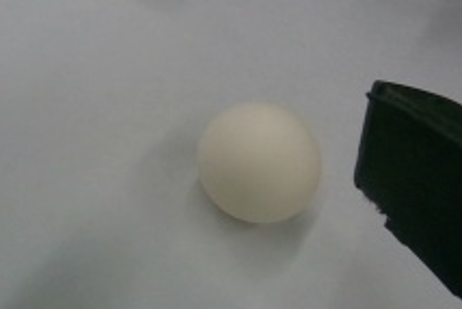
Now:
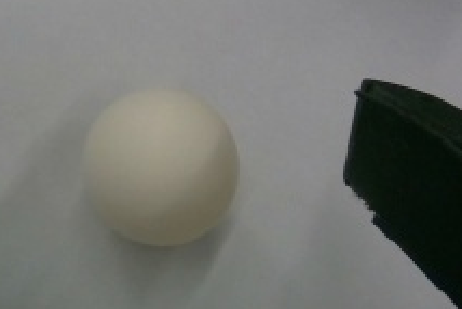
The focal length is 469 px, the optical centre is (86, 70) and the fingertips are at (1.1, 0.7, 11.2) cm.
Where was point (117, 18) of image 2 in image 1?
[207, 63]
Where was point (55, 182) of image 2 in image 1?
[167, 178]
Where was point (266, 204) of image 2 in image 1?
[342, 208]
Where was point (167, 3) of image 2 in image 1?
[248, 53]
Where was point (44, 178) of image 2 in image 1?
[158, 175]
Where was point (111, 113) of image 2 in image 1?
[220, 120]
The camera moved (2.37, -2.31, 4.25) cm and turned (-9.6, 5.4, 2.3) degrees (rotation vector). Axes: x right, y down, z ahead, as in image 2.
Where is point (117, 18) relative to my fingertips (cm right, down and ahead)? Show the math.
Match in image 1: (207, 63)
Lens distortion: small
Corrected for the turn = (207, 63) rotated by (9.6, -5.4, -2.3) degrees = (160, -20)
Disparity in x = 160 - 117 = 43 px
Pixels from centre = 160 - 86 = 74 px
Depth = (focal length × move right - pixels from centre × move ahead) / disparity = (469 × 2.37 - 74 × 4.25) / 43 = (1111.53 - 314.5) / 43 = 797.03 / 43 = 18.5 cm
Right of the camera = (x - centre x) × depth / focal length = (117 - 86) × 18.5 / 469 = 1.2 cm
Down from the camera = (y - centre y) × depth / focal length = (18 - 70) × 18.5 / 469 = -2.1 cm
From the fingertips = (right, down, depth) - fingertips = (1.2, -2.1, 18.5) - (1.1, 0.7, 11.2) = (0.1, -2.8, 7.3) cm
Between the fingers? no
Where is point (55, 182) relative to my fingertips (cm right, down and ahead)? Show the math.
Match in image 1: (167, 178)
Lens distortion: small
Corrected for the turn = (167, 178) rotated by (9.6, -5.4, -2.3) degrees = (123, 94)
Disparity in y = 94 - 182 = -88 px
Pixels from centre = 94 - 70 = 24 px
Depth = (focal length × move down - pixels from centre × move ahead) / disparity = (469 × (-2.31) - 24 × 4.25) / (-88) = (-1083.39 - 102) / (-88) = -1185.39 / (-88) = 13.5 cm
Right of the camera = (x - centre x) × depth / focal length = (55 - 86) × 13.5 / 469 = -0.9 cm
Down from the camera = (y - centre y) × depth / focal length = (182 - 70) × 13.5 / 469 = 3.2 cm
From the fingertips = (right, down, depth) - fingertips = (-0.9, 3.2, 13.5) - (1.1, 0.7, 11.2) = (-2.0, 2.5, 2.3) cm
Between the fingers? no
